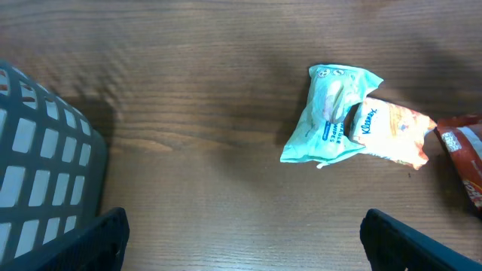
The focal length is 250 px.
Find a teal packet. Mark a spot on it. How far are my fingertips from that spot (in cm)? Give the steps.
Where the fingertips would meet: at (240, 222), depth: about 9.5 cm
Teal packet: at (342, 85), depth: about 24.1 cm
Forward = object depth - fingertip depth = 24.1 - 9.5 = 14.6 cm
Right of the fingertips: about 9.9 cm
Down from the fingertips: about -8.4 cm
Straight-line distance = sqrt(forward^2 + right^2 + down^2) = sqrt(14.6^2 + 9.9^2 + (-8.4)^2) = 19.5 cm
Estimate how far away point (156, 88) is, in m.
0.303
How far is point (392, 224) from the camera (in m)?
0.079
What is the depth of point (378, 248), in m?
0.086
